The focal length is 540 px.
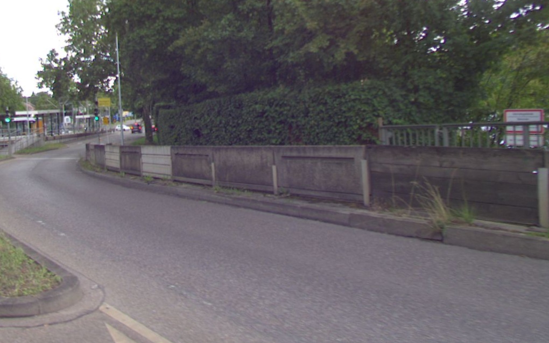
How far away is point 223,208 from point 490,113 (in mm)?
6274

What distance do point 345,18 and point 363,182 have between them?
12.6 feet

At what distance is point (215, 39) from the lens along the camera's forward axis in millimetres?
12827

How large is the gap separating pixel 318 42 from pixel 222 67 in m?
4.60

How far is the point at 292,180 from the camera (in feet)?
32.9

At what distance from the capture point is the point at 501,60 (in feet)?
35.0

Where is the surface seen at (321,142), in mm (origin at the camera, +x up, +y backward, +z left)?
(603, -11628, -947)

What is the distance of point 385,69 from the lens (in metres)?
10.7

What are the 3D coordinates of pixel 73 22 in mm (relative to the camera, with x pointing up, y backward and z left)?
(9963, -34766, 13775)

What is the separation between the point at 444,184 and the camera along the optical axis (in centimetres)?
783

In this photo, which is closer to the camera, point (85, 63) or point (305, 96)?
point (305, 96)

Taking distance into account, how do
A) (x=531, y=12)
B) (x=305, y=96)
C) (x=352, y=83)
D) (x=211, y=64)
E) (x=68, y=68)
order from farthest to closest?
(x=68, y=68) → (x=211, y=64) → (x=305, y=96) → (x=352, y=83) → (x=531, y=12)

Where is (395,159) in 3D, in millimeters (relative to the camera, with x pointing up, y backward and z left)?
(181, -8296, -1715)

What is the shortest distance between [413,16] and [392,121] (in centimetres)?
190

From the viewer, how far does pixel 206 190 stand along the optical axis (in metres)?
12.5

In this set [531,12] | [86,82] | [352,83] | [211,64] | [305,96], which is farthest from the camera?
[86,82]

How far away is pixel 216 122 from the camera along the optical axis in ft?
48.3

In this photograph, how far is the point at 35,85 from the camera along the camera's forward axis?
36902mm

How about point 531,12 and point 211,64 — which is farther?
point 211,64

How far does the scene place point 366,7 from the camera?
9.88 m

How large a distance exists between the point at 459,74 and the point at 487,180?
374cm

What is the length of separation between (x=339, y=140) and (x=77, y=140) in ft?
221
